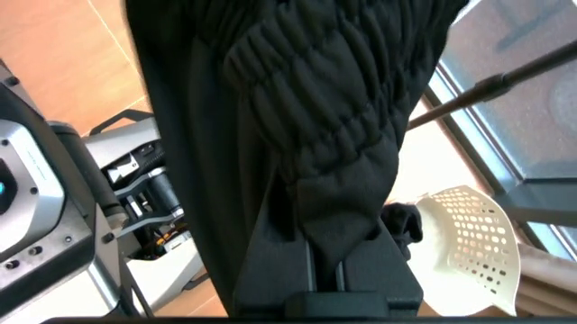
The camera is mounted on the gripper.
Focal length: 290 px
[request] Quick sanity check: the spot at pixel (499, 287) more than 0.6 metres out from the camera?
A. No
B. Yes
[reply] B.
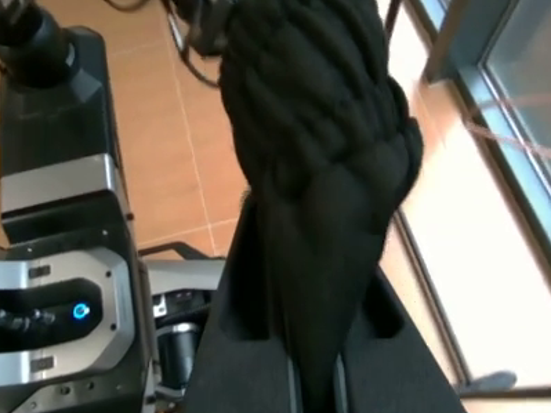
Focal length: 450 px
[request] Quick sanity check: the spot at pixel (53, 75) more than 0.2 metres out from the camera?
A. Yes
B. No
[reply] A.
